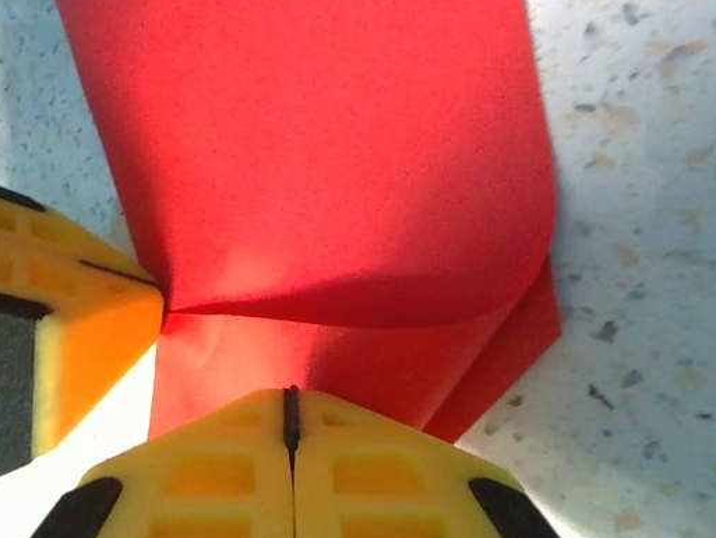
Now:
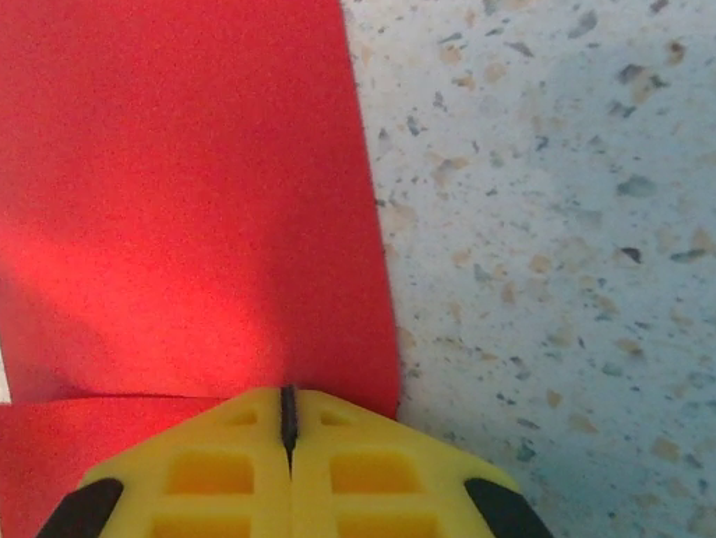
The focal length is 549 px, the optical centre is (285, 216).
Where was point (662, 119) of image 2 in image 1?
out of view
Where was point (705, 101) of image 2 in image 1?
out of view
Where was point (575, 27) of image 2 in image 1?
out of view
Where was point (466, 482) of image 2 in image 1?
on the gripper
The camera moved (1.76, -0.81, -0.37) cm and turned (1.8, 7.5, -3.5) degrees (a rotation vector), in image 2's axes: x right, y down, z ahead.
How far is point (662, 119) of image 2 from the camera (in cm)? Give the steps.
Match in image 1: out of view, so can't triangulate
Estimated depth: about 6.3 cm
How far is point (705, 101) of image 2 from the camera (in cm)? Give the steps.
Match in image 1: out of view, so can't triangulate
Estimated depth: about 6.1 cm
